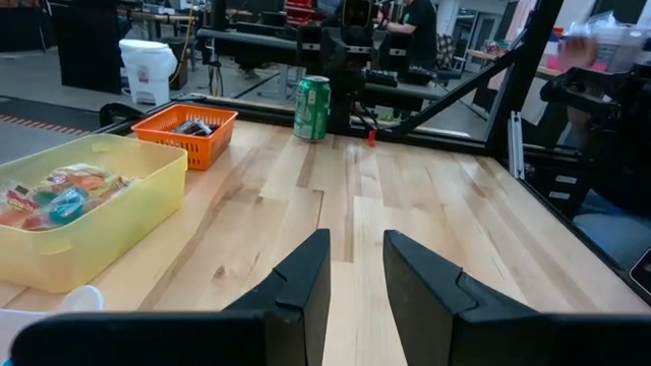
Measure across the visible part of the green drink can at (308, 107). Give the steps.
True span ≈ 6.5 cm
Opposite edges: (295, 107), (328, 109)
Span in the image = sqrt((328 - 295)^2 + (109 - 107)^2) = 33 px
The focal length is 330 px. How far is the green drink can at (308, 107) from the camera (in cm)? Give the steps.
Distance from the camera = focal length * true span / span in the image = 330 * 6.5 / 33 = 65.0 cm
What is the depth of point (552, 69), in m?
1.991
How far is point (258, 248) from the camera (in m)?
0.351
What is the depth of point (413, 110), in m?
1.038
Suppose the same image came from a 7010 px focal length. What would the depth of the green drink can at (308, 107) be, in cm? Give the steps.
Distance from the camera = focal length * true span / span in the image = 7010 * 6.5 / 33 = 1380.8 cm
